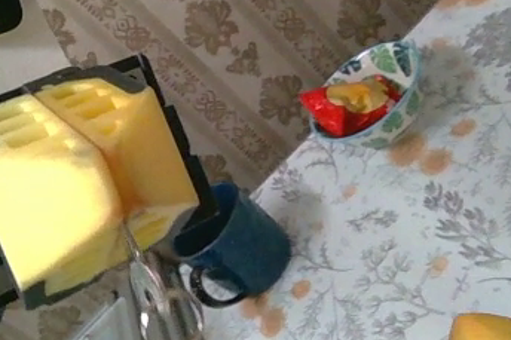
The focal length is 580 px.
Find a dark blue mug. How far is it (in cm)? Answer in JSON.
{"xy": [241, 248], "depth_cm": 52.8}
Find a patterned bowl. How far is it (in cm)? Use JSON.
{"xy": [395, 60], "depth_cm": 57.8}
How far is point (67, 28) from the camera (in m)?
0.665
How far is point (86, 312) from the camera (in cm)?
78.1
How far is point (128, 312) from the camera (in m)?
0.720
